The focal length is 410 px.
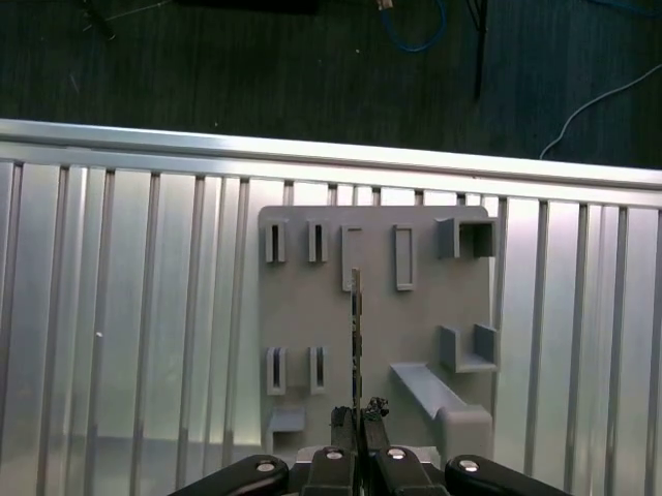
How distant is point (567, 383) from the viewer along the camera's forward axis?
0.379 meters

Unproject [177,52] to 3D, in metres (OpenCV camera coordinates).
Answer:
(-0.439, -0.582, 1.172)

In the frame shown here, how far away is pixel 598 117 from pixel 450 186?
3.931 feet

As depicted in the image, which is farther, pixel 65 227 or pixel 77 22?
pixel 77 22

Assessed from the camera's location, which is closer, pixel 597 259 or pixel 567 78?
pixel 597 259

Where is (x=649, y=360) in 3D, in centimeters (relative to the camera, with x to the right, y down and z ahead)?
(30.3, 10.1, 38.4)

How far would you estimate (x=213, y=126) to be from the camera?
3.852 ft

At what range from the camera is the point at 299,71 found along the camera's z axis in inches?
46.82

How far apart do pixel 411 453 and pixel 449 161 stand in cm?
31.0

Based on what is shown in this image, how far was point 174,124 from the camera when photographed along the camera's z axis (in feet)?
3.840

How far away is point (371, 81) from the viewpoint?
3.946ft

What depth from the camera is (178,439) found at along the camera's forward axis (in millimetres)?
360

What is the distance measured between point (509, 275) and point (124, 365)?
356mm

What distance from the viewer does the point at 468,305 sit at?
368 mm

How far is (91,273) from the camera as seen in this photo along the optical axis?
1.169 feet

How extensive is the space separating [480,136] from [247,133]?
689 mm

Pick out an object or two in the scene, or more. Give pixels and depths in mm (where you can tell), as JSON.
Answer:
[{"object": "ram stick", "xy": [357, 331]}, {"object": "grey holder plate", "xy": [311, 311], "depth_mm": 360}]
